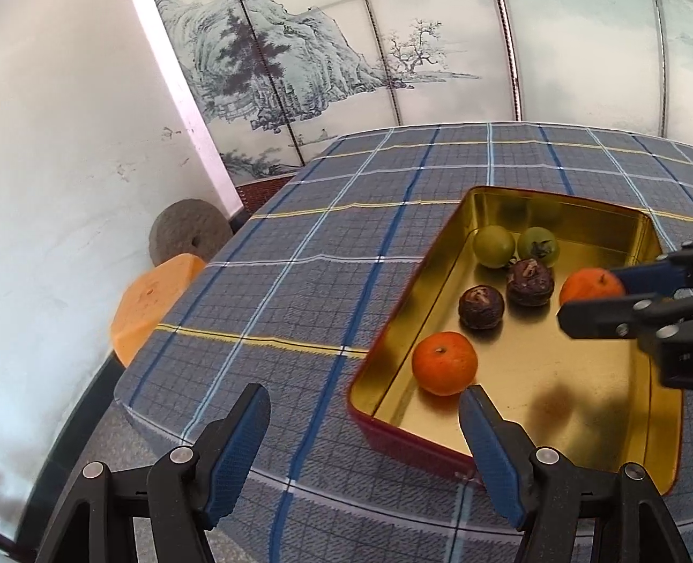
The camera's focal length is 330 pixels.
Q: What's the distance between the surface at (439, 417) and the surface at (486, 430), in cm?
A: 11.1 centimetres
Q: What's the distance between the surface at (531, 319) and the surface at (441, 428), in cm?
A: 10.6 centimetres
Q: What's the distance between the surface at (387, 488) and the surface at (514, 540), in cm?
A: 8.0 centimetres
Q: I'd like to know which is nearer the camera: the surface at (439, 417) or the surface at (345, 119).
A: the surface at (439, 417)
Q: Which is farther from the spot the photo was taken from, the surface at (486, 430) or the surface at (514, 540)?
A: the surface at (514, 540)
